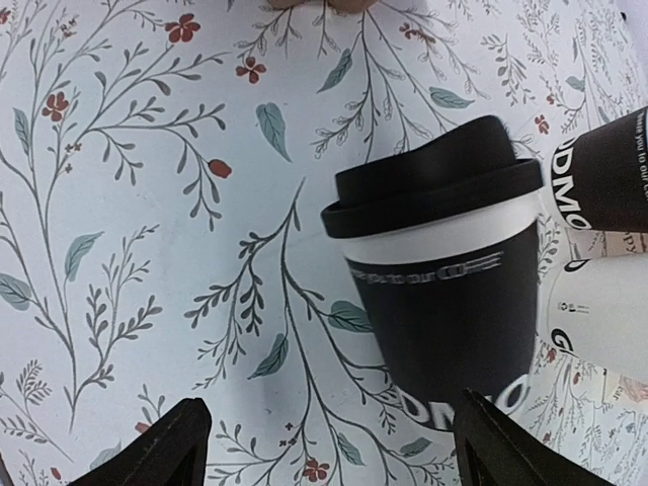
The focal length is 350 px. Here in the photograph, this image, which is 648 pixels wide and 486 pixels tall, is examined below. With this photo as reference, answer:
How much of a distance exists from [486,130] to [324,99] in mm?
97

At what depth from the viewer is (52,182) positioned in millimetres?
127

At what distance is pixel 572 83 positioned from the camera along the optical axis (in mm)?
235

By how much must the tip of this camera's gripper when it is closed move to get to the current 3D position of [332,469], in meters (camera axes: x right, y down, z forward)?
(0.003, 0.073, 0.067)

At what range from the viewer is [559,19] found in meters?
0.241

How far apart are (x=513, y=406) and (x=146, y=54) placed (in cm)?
23.4

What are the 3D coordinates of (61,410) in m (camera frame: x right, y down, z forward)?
(-0.132, 0.085, 0.123)

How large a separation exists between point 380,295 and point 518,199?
54 mm

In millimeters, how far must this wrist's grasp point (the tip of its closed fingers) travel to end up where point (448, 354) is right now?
44

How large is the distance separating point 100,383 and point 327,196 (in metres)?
0.144

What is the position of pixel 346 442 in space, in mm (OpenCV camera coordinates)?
(12, 109, 164)

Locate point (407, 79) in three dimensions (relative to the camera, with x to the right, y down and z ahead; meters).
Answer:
(0.048, -0.093, 0.182)

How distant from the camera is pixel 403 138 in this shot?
179mm

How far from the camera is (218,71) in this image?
15.2 cm

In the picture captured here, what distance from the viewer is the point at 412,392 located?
12.1cm

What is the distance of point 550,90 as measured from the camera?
0.222 meters

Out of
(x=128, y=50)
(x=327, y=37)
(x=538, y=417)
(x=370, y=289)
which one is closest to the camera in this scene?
(x=370, y=289)

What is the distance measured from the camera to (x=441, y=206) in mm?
90

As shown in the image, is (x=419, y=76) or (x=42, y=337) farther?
(x=419, y=76)

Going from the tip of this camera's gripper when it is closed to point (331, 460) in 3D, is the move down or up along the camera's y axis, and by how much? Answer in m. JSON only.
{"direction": "down", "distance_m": 0.066}

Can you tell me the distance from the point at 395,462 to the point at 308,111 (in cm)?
20.1

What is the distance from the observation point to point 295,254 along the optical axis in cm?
16.0

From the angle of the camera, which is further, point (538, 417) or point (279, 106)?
point (538, 417)

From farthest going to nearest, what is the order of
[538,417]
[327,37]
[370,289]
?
1. [538,417]
2. [327,37]
3. [370,289]

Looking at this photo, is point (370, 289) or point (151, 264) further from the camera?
point (151, 264)

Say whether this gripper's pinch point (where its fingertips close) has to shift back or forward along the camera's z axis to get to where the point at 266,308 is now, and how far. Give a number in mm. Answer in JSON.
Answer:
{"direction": "forward", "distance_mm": 62}

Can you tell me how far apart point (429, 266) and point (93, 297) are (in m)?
0.142
